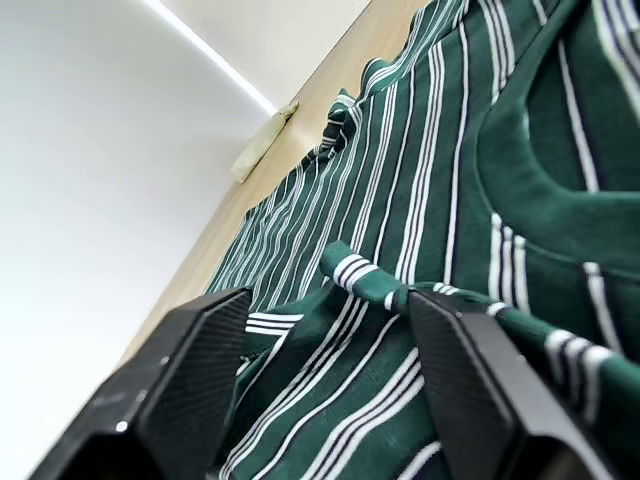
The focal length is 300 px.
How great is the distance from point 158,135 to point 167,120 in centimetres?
5.0

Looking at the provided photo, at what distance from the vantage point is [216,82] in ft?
2.73

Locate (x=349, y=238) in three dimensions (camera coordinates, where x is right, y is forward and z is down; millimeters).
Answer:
(15, 178, -13)

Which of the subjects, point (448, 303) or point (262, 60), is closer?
point (448, 303)

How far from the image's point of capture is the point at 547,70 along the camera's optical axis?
0.387ft

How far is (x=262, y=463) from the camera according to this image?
12.6 cm

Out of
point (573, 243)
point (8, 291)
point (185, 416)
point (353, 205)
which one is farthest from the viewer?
point (8, 291)

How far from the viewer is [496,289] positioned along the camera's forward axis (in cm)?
9.1

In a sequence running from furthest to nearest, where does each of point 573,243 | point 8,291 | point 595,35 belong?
point 8,291
point 595,35
point 573,243

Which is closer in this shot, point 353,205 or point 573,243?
point 573,243

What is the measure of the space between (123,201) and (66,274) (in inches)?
7.23

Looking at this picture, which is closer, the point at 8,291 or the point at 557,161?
the point at 557,161

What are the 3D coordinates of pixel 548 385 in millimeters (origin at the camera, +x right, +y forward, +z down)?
(40, 54, 22)

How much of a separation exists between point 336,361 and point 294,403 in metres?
0.03

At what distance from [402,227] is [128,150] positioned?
75.2 centimetres

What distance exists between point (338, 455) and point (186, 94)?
91.5 centimetres

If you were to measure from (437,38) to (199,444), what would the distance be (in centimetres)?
27.0

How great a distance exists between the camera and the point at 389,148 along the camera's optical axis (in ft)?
0.64

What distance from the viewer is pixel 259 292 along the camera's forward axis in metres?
0.25

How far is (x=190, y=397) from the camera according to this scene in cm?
6.3

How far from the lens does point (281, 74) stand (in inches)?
33.22

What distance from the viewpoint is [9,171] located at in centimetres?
52.6

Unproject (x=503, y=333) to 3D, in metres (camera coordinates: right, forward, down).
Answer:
(0.038, 0.064, 0.015)
